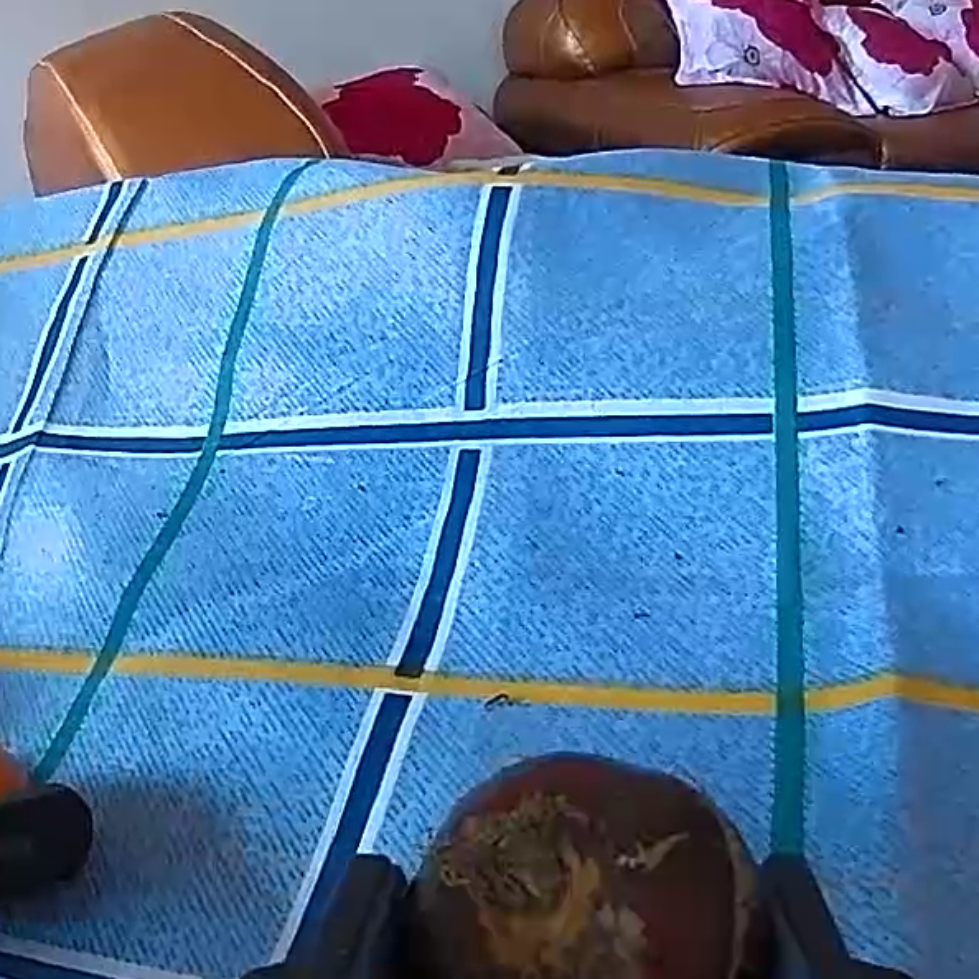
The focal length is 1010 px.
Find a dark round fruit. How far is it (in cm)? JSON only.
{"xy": [589, 927], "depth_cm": 9.8}
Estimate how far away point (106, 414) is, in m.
0.279
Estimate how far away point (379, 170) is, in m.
0.284
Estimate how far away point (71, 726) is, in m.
0.207
